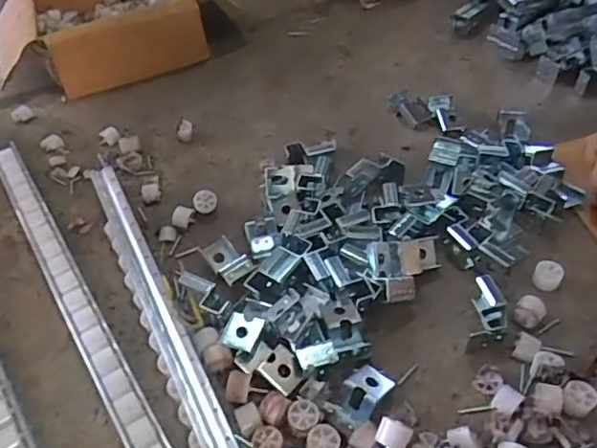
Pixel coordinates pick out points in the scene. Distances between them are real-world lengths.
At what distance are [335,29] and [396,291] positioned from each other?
773 millimetres

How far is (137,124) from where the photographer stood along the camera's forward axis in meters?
1.076

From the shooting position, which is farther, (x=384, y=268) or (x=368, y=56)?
(x=368, y=56)

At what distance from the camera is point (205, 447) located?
606 millimetres

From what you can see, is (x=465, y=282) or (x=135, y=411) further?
(x=465, y=282)

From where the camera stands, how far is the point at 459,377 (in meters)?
0.691

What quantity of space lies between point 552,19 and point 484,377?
0.745m

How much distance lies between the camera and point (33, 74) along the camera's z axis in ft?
4.054

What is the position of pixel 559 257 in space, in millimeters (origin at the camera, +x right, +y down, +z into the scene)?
(367, 46, 803)

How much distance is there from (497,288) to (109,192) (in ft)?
1.926

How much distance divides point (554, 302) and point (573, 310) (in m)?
0.026

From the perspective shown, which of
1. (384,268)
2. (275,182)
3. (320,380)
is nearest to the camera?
(320,380)

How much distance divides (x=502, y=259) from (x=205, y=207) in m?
0.443

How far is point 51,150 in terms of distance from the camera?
101.6 centimetres

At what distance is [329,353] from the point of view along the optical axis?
2.231 feet

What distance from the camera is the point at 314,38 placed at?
1.312 metres

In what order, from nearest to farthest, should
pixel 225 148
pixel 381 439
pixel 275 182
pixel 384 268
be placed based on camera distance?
1. pixel 381 439
2. pixel 384 268
3. pixel 275 182
4. pixel 225 148

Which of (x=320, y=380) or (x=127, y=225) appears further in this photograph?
(x=127, y=225)

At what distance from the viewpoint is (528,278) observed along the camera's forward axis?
2.586 ft

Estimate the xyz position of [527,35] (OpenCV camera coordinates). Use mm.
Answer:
(465, -382, 1157)

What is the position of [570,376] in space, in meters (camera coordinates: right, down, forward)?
(0.321, 0.180, 0.673)

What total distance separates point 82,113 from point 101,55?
0.133 meters

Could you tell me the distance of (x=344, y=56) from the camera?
1.241m
